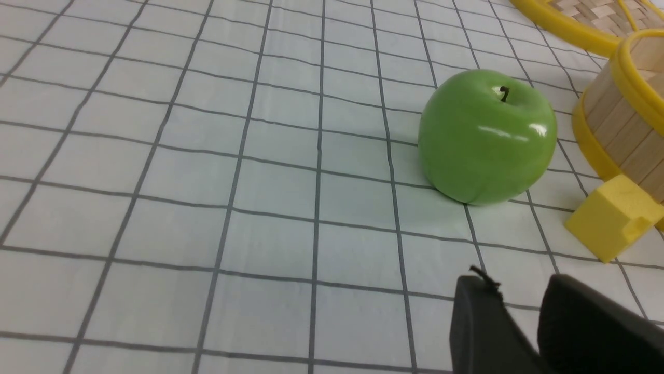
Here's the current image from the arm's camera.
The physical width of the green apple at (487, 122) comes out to 7.7 cm.
